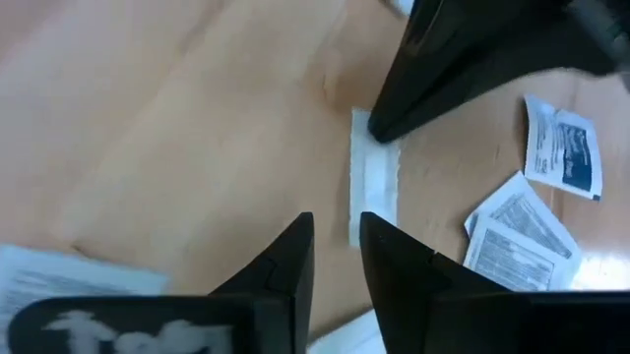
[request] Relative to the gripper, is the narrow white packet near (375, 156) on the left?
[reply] no
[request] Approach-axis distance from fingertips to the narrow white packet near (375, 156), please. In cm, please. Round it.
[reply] 4
